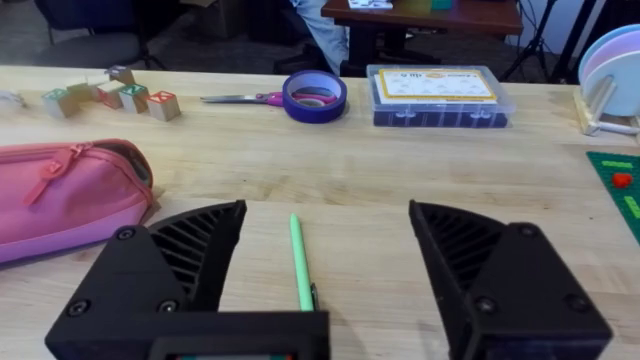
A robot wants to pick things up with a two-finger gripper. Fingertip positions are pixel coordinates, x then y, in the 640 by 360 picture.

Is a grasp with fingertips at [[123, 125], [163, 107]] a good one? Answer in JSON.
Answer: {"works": false, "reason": "finger_hits_object"}

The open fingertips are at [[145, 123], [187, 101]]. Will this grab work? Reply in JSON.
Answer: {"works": true}

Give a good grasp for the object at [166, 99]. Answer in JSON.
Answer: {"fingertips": [[146, 121], [185, 103]]}

